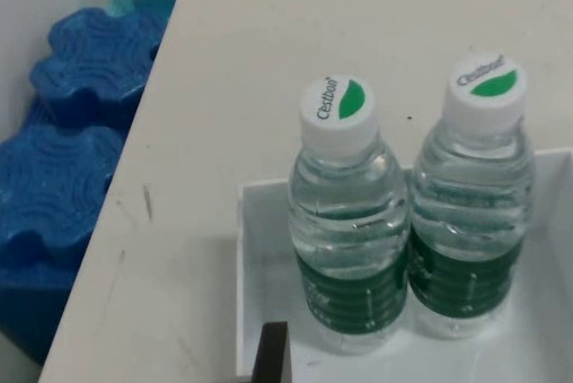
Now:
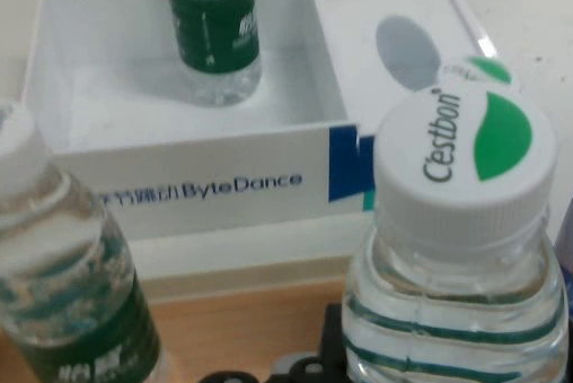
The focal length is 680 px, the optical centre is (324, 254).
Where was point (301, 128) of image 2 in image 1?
out of view
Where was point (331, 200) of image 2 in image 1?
out of view
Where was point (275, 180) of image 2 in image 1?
out of view
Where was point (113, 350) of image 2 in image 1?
out of view
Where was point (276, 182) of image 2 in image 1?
out of view
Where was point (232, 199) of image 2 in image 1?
out of view
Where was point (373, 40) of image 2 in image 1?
out of view
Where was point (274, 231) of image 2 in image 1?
out of view
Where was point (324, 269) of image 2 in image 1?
out of view
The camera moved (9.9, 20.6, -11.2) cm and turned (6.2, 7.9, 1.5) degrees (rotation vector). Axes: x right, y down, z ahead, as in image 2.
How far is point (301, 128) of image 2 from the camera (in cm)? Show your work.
Same point in image 1: out of view, so can't triangulate
Estimated depth ≈ 39.6 cm
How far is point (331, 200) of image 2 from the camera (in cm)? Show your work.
Same point in image 1: out of view, so can't triangulate
Estimated depth ≈ 44.7 cm
